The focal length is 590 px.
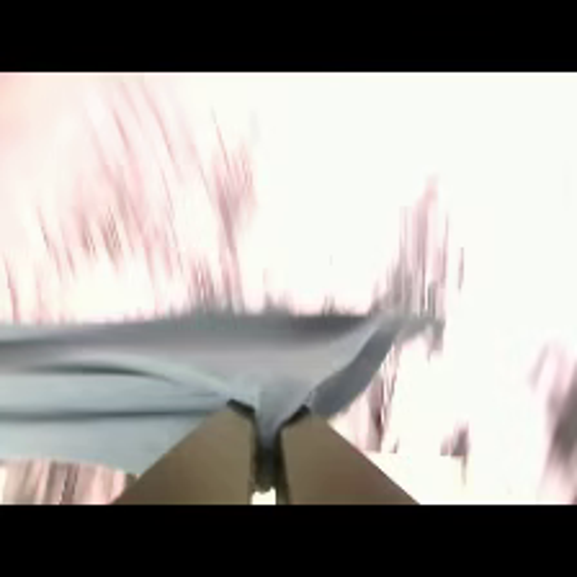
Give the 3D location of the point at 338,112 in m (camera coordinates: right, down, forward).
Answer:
(0.074, -0.175, 0.497)

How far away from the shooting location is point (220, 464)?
0.434 feet

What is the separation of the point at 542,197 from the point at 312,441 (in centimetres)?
34.6

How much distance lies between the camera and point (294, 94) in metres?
0.52

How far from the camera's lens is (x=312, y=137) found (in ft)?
1.66

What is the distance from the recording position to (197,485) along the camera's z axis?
128mm

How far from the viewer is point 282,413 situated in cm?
16.9

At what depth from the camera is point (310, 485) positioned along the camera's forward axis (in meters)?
0.13

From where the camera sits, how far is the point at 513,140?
16.81 inches

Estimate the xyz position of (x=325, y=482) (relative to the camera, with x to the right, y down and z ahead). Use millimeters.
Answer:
(16, 35, 128)

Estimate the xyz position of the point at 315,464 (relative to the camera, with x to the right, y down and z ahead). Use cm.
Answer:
(1.5, 3.3, 13.4)

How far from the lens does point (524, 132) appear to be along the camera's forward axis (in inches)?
16.69

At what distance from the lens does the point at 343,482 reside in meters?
0.13
